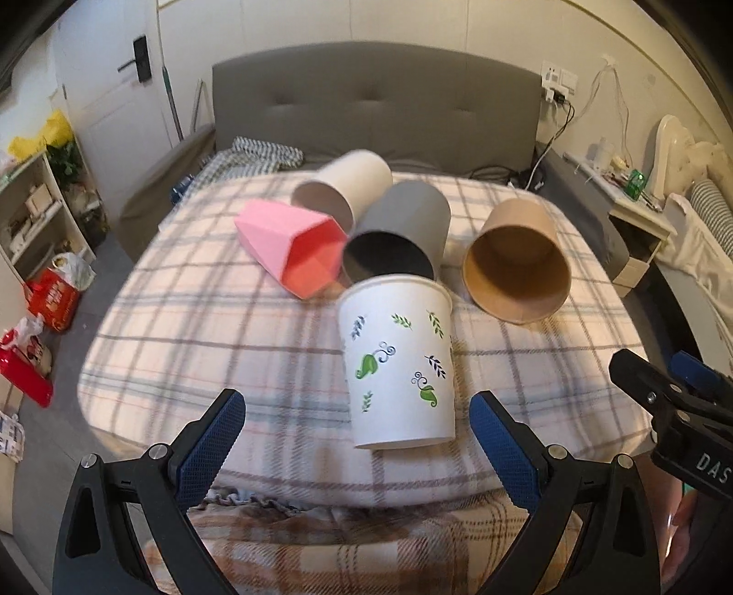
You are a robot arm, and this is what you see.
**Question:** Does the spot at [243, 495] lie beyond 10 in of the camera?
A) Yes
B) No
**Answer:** B)

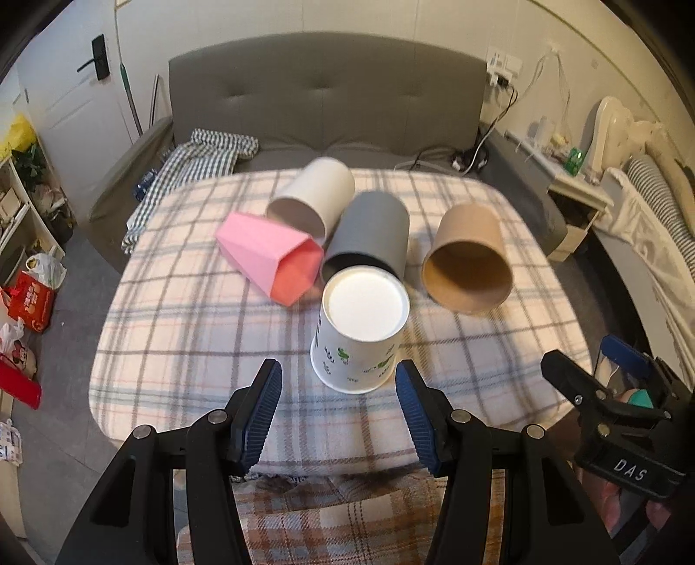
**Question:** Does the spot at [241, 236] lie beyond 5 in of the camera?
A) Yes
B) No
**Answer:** A)

